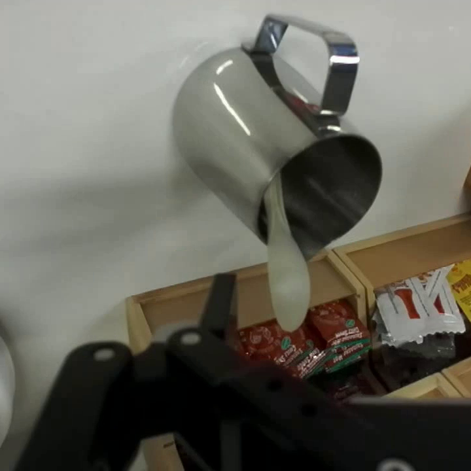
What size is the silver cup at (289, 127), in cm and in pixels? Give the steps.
Physical size ≈ 10.6 cm
Opposite edges: (231, 49), (358, 221)
Size in pixels = sqrt((358 - 231)^2 + (221 - 49)^2) = 214 px
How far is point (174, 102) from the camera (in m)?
0.25
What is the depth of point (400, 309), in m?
0.36
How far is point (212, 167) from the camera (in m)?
0.23
